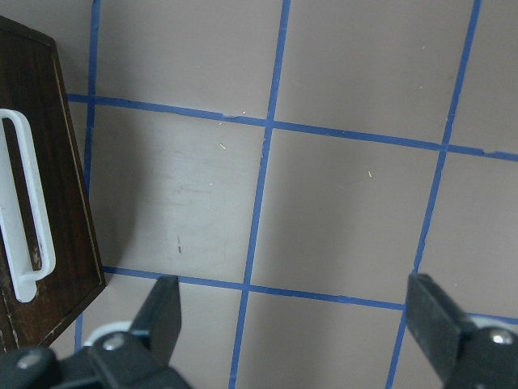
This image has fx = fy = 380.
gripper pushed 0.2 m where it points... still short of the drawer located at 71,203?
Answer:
yes
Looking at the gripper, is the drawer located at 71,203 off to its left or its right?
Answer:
left
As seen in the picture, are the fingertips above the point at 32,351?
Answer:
yes
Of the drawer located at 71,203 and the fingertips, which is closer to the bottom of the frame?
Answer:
the fingertips
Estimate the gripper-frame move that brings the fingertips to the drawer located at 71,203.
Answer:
left by 0.262 m, down by 0.040 m, forward by 0.310 m
